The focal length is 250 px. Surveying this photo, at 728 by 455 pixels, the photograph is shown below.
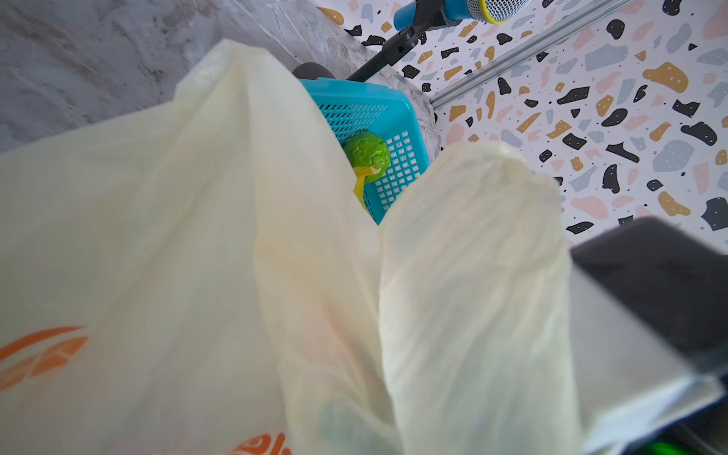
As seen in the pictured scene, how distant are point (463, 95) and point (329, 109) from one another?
63.9 centimetres

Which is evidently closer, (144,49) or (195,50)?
(144,49)

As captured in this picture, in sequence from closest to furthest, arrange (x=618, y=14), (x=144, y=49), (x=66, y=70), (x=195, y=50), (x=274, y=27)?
(x=66, y=70) < (x=144, y=49) < (x=195, y=50) < (x=274, y=27) < (x=618, y=14)

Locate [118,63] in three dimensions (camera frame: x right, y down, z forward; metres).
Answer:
(-0.204, -0.139, 0.216)

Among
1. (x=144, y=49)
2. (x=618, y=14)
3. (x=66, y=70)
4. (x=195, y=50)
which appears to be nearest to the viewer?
(x=66, y=70)

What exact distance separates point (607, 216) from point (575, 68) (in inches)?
13.19

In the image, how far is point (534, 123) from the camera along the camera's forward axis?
65.9cm

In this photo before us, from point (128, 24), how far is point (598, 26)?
859 millimetres

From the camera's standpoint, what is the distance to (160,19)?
0.245 metres

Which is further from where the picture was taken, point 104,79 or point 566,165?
point 566,165

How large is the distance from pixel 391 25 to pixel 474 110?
1.166 feet

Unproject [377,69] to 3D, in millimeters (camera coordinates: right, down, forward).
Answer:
(23, -200, 323)

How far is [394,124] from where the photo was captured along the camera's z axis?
1.323ft

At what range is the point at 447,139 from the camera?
79.5cm

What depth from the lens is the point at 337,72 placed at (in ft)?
1.435

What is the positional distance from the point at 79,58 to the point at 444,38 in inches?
24.65

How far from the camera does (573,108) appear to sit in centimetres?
61.3

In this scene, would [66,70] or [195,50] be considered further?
[195,50]

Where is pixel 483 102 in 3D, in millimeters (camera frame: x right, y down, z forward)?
(352, -361, 723)

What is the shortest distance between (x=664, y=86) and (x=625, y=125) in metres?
0.082

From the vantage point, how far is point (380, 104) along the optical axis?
349mm

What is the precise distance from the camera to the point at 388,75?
1.881ft

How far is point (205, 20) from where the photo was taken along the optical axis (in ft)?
0.908
